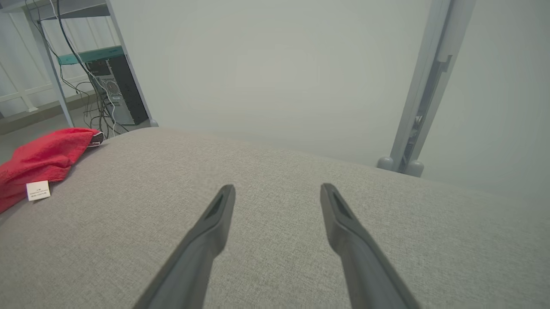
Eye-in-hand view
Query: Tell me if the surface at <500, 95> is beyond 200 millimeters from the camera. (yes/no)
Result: yes
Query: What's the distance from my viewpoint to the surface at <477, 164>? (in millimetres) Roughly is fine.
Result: 510 millimeters
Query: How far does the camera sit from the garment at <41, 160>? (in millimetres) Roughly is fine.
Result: 334 millimeters
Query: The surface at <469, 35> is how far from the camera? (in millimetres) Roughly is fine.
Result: 400 millimeters
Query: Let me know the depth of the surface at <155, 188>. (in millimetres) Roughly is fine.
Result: 307 millimeters
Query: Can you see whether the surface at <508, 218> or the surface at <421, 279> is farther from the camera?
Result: the surface at <508, 218>
